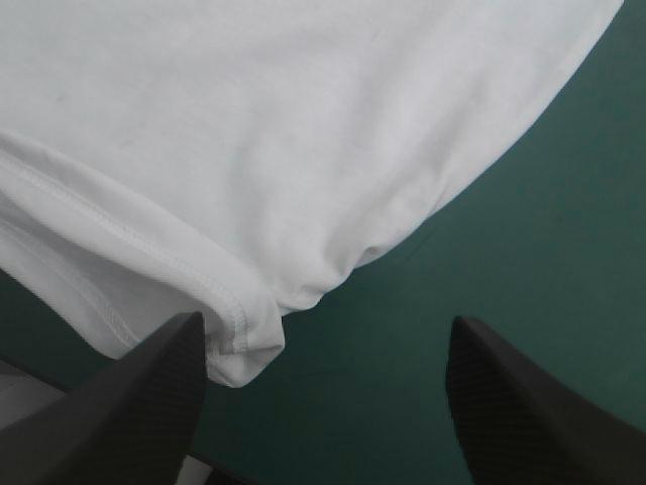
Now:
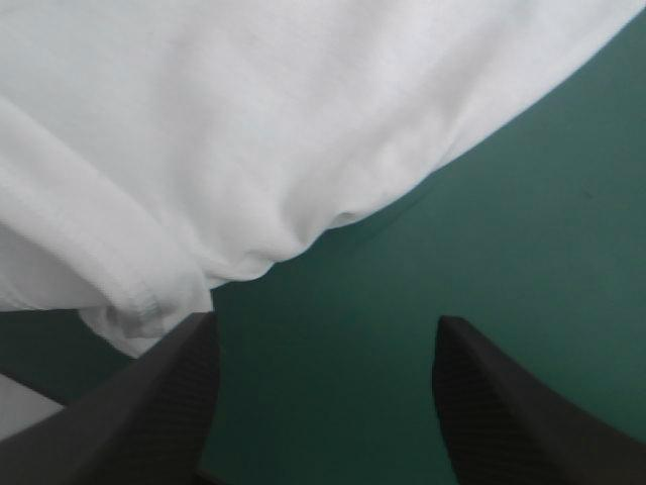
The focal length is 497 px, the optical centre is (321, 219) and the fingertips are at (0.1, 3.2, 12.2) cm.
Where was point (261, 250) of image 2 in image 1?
[312, 284]
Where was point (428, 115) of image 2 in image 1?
[422, 173]
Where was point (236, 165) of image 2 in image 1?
[288, 225]
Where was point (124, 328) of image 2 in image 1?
[219, 341]
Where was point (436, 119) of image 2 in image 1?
[428, 175]
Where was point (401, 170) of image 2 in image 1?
[408, 212]
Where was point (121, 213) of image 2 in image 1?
[217, 257]
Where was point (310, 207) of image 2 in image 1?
[344, 248]
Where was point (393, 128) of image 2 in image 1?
[397, 185]
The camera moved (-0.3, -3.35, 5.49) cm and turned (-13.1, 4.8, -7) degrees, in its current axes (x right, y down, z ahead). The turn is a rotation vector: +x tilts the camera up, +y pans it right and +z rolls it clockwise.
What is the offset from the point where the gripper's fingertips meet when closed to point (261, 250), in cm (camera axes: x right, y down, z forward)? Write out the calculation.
Same point in image 1: (312, 284)
Lens distortion: small
With the camera's turn undone = (312, 284) rotated by (13.1, -4.8, 7) degrees = (269, 166)
Parallax in y = 166 - 250 = -84 px
Pixels from centre = 166 - 219 = -53 px
Depth = (focal length * move down - pixels from centre * move ahead) / parallax = (497 * (-3.35) - (-53) * 5.49) / (-84) = (-1664.95 - (-290.97)) / (-84) = -1373.98 / (-84) = 16.4 cm
Right of the camera = (x - centre x) * depth / focal length = (261 - 321) * 16.4 / 497 = -2.0 cm
Down from the camera = (y - centre y) * depth / focal length = (250 - 219) * 16.4 / 497 = 1.0 cm
From the fingertips = (right, down, depth) - fingertips = (-2.0, 1.0, 16.4) - (0.1, 3.2, 12.2) = (-2.1, -2.2, 4.2) cm
Between the fingers? no
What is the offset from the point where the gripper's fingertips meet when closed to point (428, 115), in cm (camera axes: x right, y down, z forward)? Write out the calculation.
Same point in image 1: (422, 173)
Lens distortion: small
With the camera's turn undone = (422, 173) rotated by (13.1, -4.8, 7) degrees = (395, 66)
Parallax in y = 66 - 115 = -49 px
Pixels from centre = 66 - 219 = -153 px
Depth = (focal length * move down - pixels from centre * move ahead) / parallax = (497 * (-3.35) - (-153) * 5.49) / (-49) = (-1664.95 - (-839.97)) / (-49) = -824.98 / (-49) = 16.8 cm
Right of the camera = (x - centre x) * depth / focal length = (428 - 321) * 16.8 / 497 = 3.6 cm
Down from the camera = (y - centre y) * depth / focal length = (115 - 219) * 16.8 / 497 = -3.5 cm
From the fingertips = (right, down, depth) - fingertips = (3.6, -3.5, 16.8) - (0.1, 3.2, 12.2) = (3.5, -6.7, 4.6) cm
Between the fingers? no
